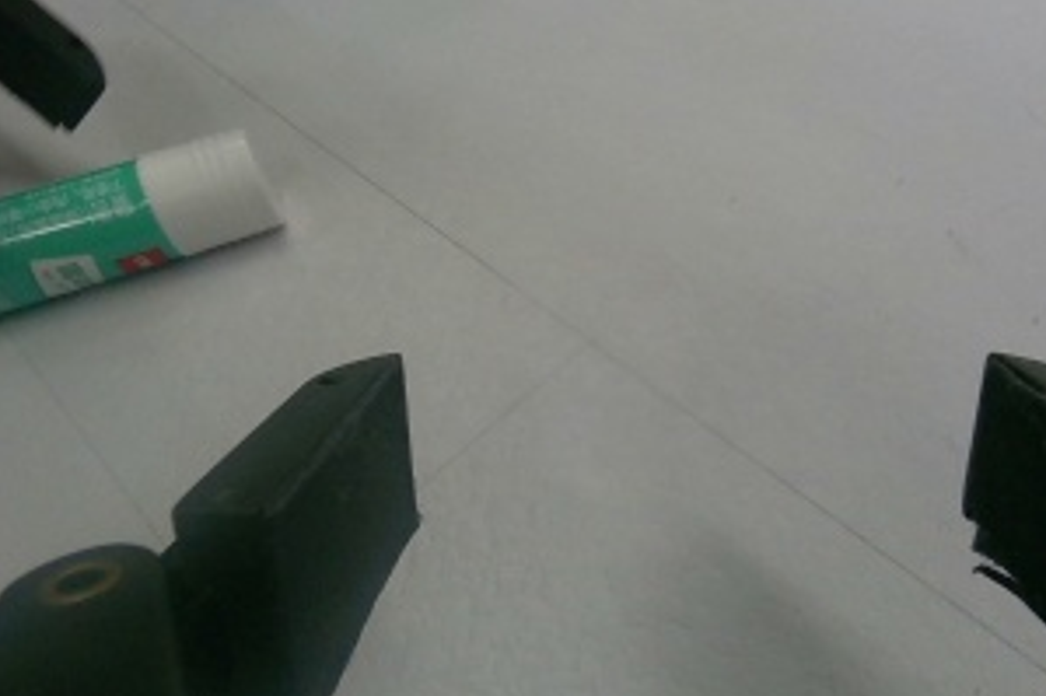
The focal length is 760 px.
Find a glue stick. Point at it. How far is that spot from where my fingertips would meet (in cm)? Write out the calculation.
Where the fingertips would meet: pixel (681, 400), depth ~ 11.2 cm
Glue stick: pixel (1, 257), depth ~ 17.0 cm
Ahead = object depth - fingertip depth = 17.0 - 11.2 = 5.8 cm
Right of the fingertips ~ -14.9 cm
Down from the fingertips ~ -2.9 cm
Straight-line distance = sqrt(ahead**2 + right**2 + down**2) = sqrt(5.8**2 + (-14.9)**2 + (-2.9)**2) = 16.2 cm
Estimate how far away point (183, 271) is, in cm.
19.5
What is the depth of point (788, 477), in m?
0.154
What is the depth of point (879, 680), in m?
0.130
